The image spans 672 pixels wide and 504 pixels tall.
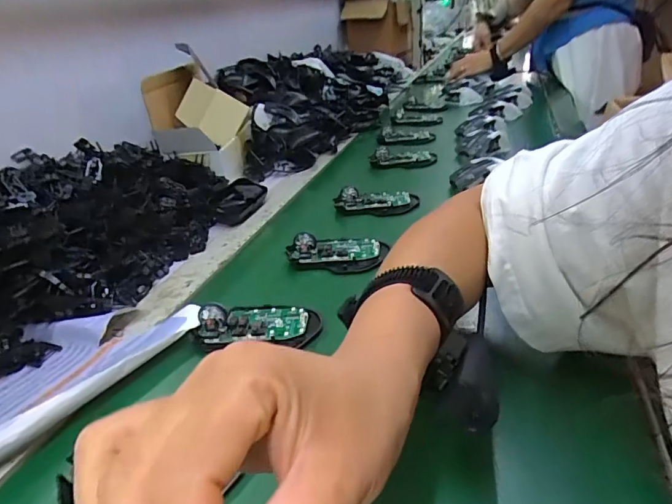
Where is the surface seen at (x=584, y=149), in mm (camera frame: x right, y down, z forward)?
(148, -61, 277)

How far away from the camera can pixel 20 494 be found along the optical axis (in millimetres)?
306

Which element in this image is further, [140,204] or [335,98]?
[335,98]

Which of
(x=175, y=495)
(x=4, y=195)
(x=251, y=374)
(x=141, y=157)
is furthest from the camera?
(x=141, y=157)

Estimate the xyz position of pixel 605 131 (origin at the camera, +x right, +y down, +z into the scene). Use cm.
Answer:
(15.6, -7.0, 26.9)

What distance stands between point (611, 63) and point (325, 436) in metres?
1.454

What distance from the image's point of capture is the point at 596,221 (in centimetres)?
26.6

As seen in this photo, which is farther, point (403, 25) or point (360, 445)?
point (403, 25)

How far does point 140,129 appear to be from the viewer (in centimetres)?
90.5

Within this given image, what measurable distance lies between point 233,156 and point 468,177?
1.283 feet

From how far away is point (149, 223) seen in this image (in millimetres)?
609

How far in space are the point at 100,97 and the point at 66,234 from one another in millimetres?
415

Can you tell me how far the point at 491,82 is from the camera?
1371mm

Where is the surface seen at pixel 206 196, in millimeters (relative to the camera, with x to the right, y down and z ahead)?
(-184, -78, 663)

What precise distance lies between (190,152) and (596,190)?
0.611 metres

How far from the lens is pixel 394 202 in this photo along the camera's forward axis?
2.116 ft

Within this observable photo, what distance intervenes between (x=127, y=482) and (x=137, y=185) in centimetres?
58.5

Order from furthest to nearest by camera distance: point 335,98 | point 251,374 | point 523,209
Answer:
point 335,98 → point 523,209 → point 251,374

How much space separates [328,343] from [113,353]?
0.188 m

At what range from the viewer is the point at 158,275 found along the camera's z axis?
537 mm

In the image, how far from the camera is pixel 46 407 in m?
0.332

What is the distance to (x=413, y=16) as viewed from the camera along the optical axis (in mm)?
2185

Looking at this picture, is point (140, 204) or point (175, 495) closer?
point (175, 495)
